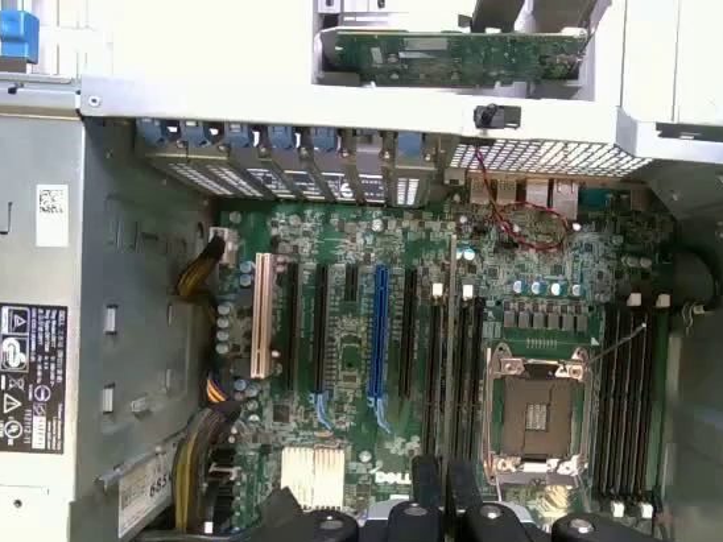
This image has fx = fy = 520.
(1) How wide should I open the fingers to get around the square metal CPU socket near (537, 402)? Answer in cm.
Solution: 4.8 cm
